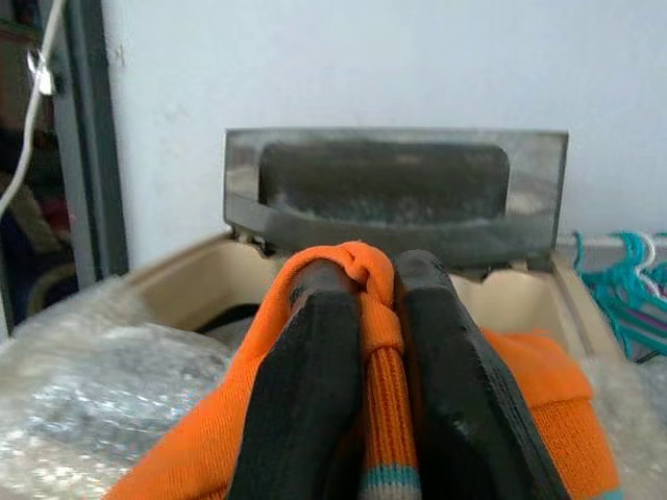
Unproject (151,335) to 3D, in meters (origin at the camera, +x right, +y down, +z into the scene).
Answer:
(-0.136, 0.067, 0.310)

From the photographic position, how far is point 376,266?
8.7cm

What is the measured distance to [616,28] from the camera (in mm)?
505

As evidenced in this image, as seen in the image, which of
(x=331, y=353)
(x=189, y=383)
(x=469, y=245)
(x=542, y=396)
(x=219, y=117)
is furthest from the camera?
(x=219, y=117)

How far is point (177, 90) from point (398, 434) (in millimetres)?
758

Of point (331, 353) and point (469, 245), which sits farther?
point (469, 245)

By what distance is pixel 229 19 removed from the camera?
654mm

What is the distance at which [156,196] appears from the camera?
76.8cm

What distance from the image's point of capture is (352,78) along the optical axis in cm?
60.8

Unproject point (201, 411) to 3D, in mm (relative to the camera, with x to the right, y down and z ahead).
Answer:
(-27, 34, 85)

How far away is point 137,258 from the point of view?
81.7 cm

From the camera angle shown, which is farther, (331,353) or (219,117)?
(219,117)

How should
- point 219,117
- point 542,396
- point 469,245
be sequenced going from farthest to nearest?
point 219,117, point 469,245, point 542,396

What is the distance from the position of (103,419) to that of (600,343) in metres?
0.32

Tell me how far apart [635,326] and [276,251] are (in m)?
0.40

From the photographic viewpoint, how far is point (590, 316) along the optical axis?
0.32 meters

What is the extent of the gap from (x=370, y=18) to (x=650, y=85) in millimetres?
358

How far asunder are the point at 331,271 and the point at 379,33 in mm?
582

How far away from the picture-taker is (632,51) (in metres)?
0.50

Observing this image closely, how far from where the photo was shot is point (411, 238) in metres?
0.45

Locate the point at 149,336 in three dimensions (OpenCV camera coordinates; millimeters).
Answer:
(-136, 68, 307)

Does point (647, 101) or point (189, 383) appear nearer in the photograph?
point (189, 383)

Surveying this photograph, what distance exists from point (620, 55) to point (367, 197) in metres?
0.35
